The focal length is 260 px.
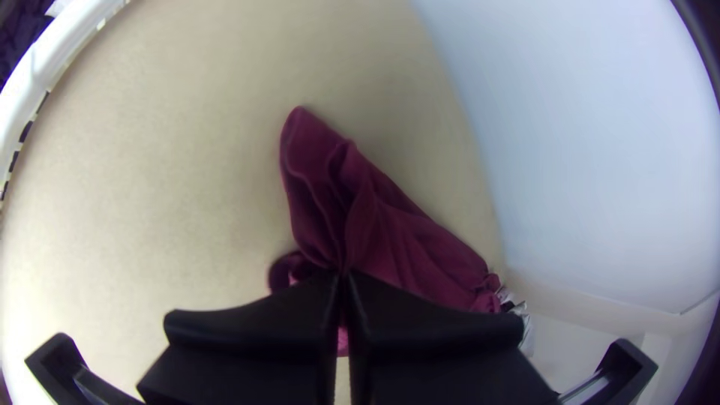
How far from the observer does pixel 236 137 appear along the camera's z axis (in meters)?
0.13

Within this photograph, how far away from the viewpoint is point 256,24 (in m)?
0.12

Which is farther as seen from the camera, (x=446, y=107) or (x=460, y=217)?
(x=460, y=217)

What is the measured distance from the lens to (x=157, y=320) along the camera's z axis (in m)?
0.11

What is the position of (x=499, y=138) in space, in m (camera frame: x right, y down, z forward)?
(0.333, -0.146, 0.462)

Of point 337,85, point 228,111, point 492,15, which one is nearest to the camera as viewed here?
point 228,111

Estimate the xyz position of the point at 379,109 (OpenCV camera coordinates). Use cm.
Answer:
(3.2, -8.4, 20.8)

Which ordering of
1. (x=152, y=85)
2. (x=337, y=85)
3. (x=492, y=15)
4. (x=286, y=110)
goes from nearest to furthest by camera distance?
(x=152, y=85), (x=286, y=110), (x=337, y=85), (x=492, y=15)

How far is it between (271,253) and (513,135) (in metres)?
0.51

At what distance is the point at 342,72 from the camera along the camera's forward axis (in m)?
0.18

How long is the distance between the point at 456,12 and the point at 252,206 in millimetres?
394

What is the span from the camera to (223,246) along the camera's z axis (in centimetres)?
13.8

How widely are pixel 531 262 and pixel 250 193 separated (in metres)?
1.15

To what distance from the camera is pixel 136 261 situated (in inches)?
4.06

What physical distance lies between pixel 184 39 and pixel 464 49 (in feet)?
1.34

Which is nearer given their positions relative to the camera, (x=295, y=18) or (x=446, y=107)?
(x=295, y=18)

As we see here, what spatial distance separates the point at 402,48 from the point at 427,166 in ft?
0.43

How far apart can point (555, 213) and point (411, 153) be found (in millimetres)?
604

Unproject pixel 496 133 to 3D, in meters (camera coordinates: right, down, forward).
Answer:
(0.323, -0.155, 0.455)

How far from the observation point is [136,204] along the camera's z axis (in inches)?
3.97

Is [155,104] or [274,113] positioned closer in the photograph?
[155,104]

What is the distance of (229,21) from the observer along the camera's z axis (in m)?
0.11

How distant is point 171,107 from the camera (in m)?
0.10
